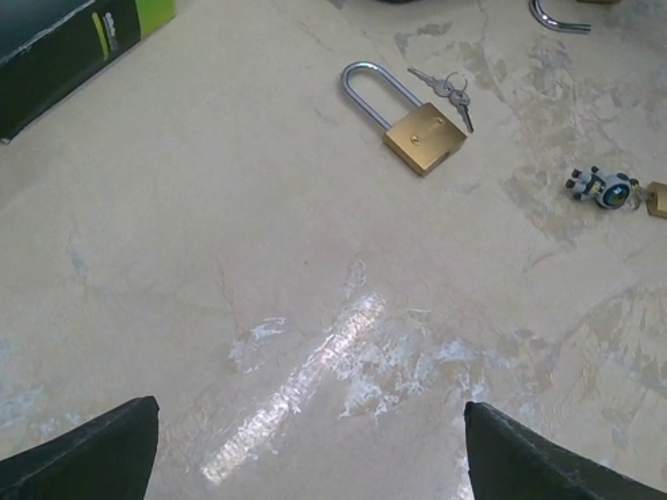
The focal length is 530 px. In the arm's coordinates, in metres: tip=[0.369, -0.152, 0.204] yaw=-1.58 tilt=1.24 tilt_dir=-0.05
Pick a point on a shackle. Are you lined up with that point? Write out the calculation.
Shackle: pixel (361, 66)
Where the gripper would land if lowered vertically: (277, 488)
Offset right in the image ≈ 0.056 m
Offset up in the image ≈ 0.349 m
Image right, in the arm's axes = (cos(yaw), sin(yaw)) = (cos(-1.58), sin(-1.58)) = (-0.009, -1.000)
Image up, in the arm's axes = (-sin(yaw), cos(yaw)) = (1.000, -0.009)
Move = offset right × image right + offset up × image up = 0.056 × (-0.009, -1.000) + 0.349 × (1.000, -0.009) = (0.348, -0.059) m
New position = tip + move = (0.369, -0.152) + (0.348, -0.059) = (0.717, -0.211) m
Distance to move = √(0.348² + (-0.059)²) = 0.353 m
Lined up (within 0.02 m)? 0.353 ≥ 0.02, so no
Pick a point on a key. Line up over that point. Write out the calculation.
Key: pixel (460, 100)
Where the gripper would land if lowered vertically: (277, 488)
Offset right in the image ≈ 0.145 m
Offset up in the image ≈ 0.330 m
Image right, in the arm's axes = (cos(yaw), sin(yaw)) = (cos(-1.58), sin(-1.58)) = (-0.009, -1.000)
Image up, in the arm's axes = (-sin(yaw), cos(yaw)) = (1.000, -0.009)
Move = offset right × image right + offset up × image up = 0.145 × (-0.009, -1.000) + 0.330 × (1.000, -0.009) = (0.329, -0.148) m
New position = tip + move = (0.369, -0.152) + (0.329, -0.148) = (0.698, -0.300) m
Distance to move = √(0.329² + (-0.148)²) = 0.361 m
Lined up before the move (within 0.02 m)? 0.361 ≥ 0.02, so no
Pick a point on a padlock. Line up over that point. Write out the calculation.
Padlock: pixel (425, 135)
Where the gripper would land if lowered vertically: (277, 488)
Offset right in the image ≈ 0.105 m
Offset up in the image ≈ 0.273 m
Image right, in the arm's axes = (cos(yaw), sin(yaw)) = (cos(-1.58), sin(-1.58)) = (-0.009, -1.000)
Image up, in the arm's axes = (-sin(yaw), cos(yaw)) = (1.000, -0.009)
Move = offset right × image right + offset up × image up = 0.105 × (-0.009, -1.000) + 0.273 × (1.000, -0.009) = (0.272, -0.107) m
New position = tip + move = (0.369, -0.152) + (0.272, -0.107) = (0.641, -0.259) m
Distance to move = √(0.272² + (-0.107)²) = 0.292 m
Lined up before the move (within 0.02 m)? 0.292 ≥ 0.02, so no
